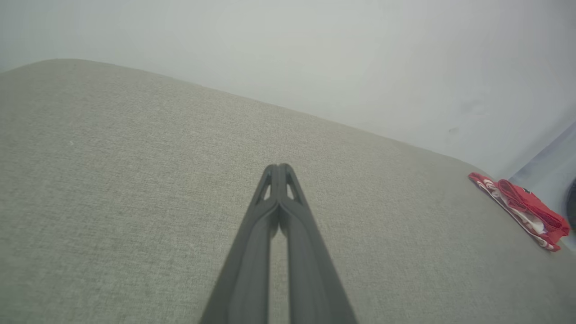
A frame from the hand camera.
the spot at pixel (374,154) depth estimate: 42 cm
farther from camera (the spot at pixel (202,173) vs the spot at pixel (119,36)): The spot at pixel (119,36)
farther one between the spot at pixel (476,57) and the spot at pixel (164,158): The spot at pixel (476,57)
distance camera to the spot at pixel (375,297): 20 cm
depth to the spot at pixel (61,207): 17 cm
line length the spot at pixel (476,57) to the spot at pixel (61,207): 96 cm
